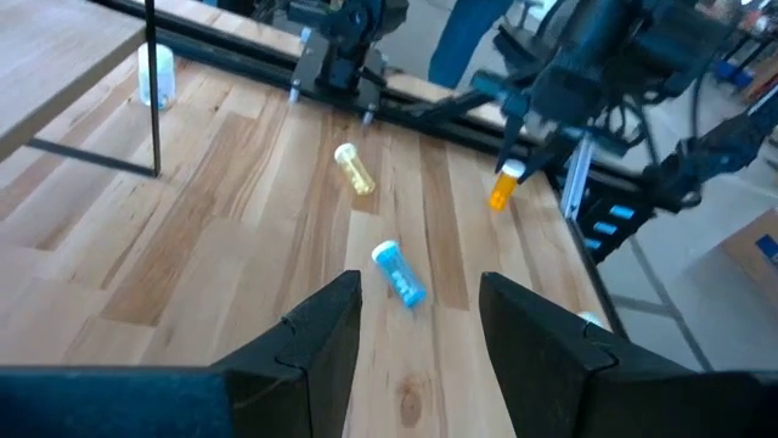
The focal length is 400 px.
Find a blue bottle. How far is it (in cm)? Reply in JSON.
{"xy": [387, 256], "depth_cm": 38.5}
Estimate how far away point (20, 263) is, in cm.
28.2
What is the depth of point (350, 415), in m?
0.290
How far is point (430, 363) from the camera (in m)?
0.342
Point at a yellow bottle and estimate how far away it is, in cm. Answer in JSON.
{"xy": [347, 157], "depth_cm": 46.9}
